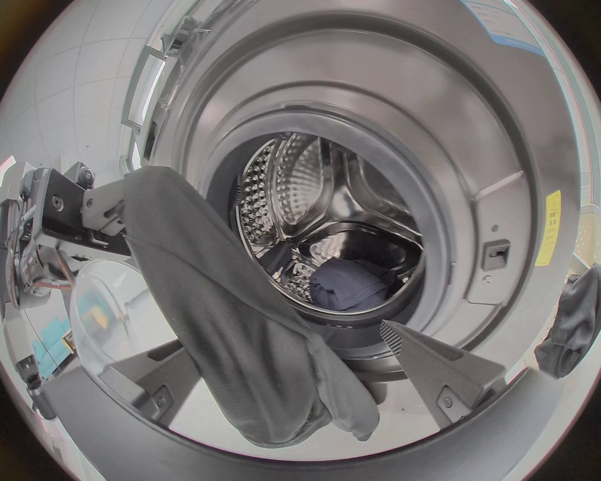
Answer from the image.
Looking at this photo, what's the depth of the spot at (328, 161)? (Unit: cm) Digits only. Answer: 37.3
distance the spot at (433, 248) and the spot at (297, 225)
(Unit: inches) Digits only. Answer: 17.3
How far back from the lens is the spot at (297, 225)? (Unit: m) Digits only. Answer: 0.513
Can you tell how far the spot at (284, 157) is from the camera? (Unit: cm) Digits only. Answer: 43.1
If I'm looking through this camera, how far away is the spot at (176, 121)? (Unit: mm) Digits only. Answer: 142
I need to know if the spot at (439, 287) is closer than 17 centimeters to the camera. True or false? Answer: true
